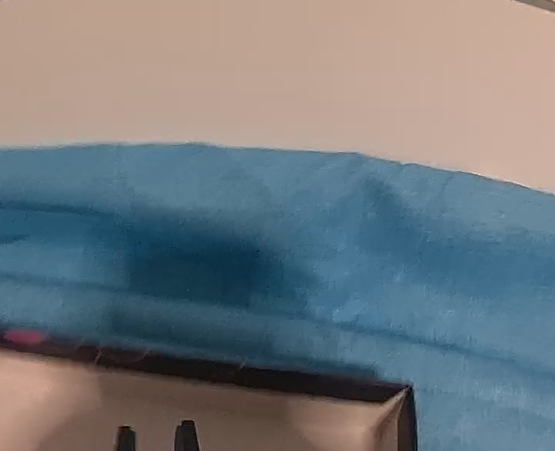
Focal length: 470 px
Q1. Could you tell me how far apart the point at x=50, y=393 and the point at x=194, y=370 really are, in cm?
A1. 6.2

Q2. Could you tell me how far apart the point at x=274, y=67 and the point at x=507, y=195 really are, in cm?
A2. 12.4

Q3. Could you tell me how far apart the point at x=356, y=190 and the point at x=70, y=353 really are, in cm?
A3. 14.3

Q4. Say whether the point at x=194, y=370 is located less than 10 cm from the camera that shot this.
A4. no

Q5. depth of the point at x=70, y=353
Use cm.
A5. 15.4

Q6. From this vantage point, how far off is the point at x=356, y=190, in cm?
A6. 21.8

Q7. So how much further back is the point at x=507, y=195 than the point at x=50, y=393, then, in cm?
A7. 5.5

